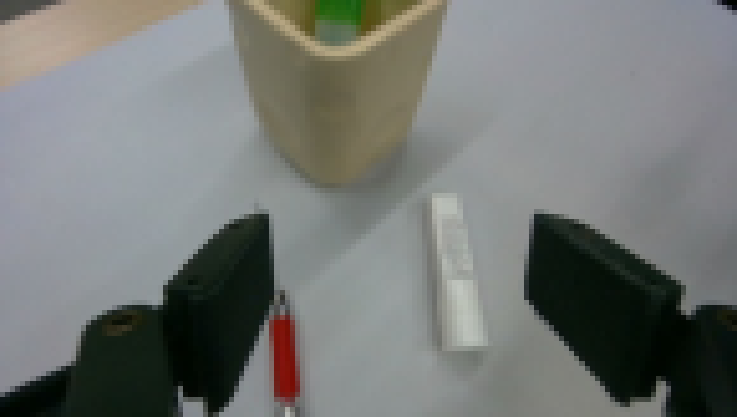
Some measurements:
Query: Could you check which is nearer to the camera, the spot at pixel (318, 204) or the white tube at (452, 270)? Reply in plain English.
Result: Comparing how far the spot at pixel (318, 204) and the white tube at (452, 270) are from the camera, the nearer is the white tube at (452, 270).
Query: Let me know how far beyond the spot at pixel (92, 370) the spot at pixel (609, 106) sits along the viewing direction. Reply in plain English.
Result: The distance from the camera to the spot at pixel (609, 106) minus the distance to the spot at pixel (92, 370) comes out to 245 mm.
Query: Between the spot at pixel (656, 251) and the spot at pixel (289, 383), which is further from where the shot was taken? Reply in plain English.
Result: Between the spot at pixel (289, 383) and the spot at pixel (656, 251), the one lying at greater depth is the spot at pixel (656, 251).
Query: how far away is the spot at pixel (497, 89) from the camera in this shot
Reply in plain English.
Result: In this image, the depth of the spot at pixel (497, 89) is roughly 297 mm.
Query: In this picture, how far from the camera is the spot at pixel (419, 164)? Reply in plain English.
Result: From the lens, the spot at pixel (419, 164) is about 259 mm away.
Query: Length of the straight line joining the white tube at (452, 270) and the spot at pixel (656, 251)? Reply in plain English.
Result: The estimated distance from the spot at pixel (656, 251) to the white tube at (452, 270) is 149 mm.
